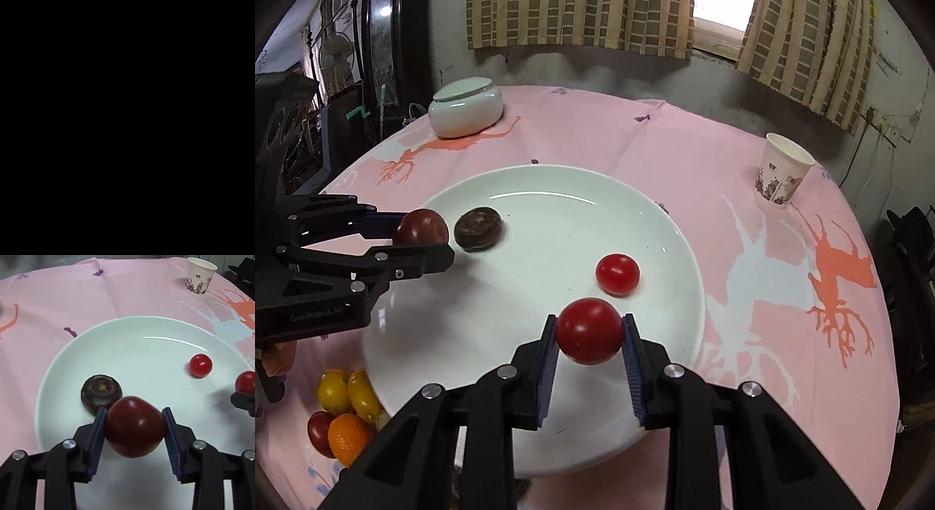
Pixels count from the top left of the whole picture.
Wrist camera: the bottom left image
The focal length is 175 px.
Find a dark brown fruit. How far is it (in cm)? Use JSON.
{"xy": [102, 391], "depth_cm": 16.3}
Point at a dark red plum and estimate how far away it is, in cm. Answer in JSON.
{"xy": [134, 426], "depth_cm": 9.7}
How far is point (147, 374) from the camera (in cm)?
20.8
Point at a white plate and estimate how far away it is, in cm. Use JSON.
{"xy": [162, 328], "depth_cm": 23.9}
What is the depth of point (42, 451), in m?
0.11
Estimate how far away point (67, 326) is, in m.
0.25
